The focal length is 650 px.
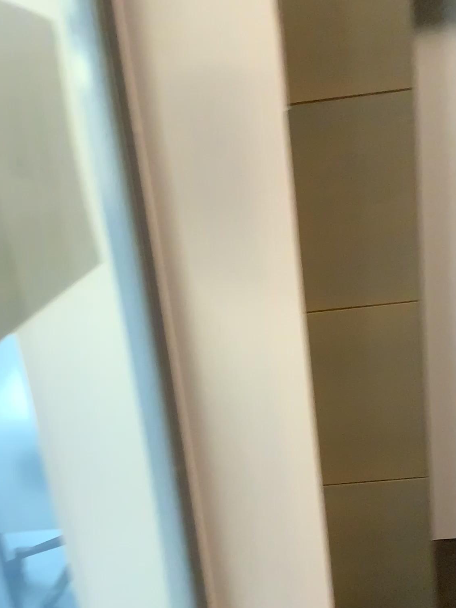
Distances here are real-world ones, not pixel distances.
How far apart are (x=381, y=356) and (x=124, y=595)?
1099 mm

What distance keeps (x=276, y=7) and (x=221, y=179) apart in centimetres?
30

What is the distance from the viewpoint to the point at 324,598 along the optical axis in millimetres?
1405

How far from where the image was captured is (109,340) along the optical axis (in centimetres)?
88

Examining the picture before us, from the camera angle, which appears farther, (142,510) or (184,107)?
(184,107)

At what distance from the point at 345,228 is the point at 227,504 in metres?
0.72

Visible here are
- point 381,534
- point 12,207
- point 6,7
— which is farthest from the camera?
point 381,534

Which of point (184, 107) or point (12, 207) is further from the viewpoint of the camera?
point (184, 107)

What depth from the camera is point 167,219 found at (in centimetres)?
119

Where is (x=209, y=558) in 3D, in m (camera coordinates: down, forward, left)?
(0.55, 1.38, 0.04)

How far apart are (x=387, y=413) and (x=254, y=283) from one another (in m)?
0.72

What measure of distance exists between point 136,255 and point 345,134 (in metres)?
0.66

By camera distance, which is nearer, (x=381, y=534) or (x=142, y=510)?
(x=142, y=510)

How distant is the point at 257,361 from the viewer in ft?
4.12

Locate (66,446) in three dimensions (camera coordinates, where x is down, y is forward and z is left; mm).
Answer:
(177, 800, 199)

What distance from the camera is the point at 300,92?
1.42 m

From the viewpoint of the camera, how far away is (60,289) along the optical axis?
2.48 feet

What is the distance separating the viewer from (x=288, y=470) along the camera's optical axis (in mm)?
1324

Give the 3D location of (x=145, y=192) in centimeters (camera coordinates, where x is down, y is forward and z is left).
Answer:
(-20, 118, 15)

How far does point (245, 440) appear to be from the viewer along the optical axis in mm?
1304

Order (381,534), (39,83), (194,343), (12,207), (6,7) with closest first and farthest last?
(12,207)
(6,7)
(39,83)
(194,343)
(381,534)

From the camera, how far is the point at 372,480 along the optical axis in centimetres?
176

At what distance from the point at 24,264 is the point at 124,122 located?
1.59ft
